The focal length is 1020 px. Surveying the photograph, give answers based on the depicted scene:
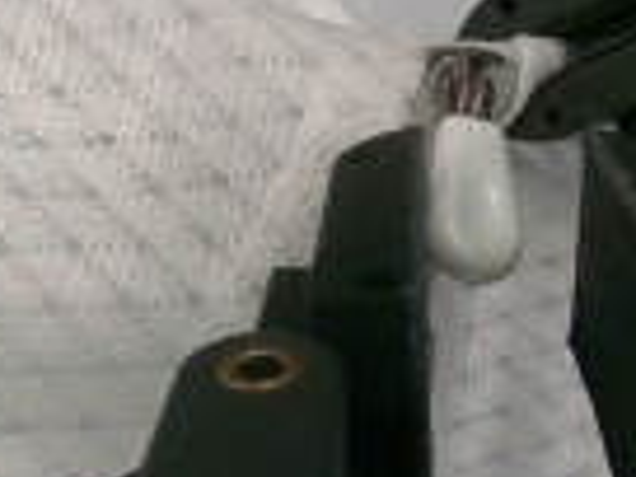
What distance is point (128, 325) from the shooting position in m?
0.159

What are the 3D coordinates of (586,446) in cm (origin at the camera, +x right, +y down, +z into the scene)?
(4.6, 3.6, 17.0)

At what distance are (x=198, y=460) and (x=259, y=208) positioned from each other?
3.99 inches

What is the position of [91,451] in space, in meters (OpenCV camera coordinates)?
(-0.033, 0.032, 0.154)

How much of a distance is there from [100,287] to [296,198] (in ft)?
0.110

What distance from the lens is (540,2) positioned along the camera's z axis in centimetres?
17.1

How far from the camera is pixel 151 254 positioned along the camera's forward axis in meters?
0.162

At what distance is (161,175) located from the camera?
164 mm

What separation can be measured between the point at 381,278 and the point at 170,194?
3.35 inches

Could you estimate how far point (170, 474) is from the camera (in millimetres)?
65

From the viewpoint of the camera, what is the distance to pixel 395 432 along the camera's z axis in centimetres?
8.2

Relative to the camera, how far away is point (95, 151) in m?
0.163

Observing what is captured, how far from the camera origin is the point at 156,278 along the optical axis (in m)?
0.161

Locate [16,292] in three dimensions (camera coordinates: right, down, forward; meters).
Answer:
(-0.044, 0.008, 0.155)

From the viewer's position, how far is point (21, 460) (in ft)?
0.494
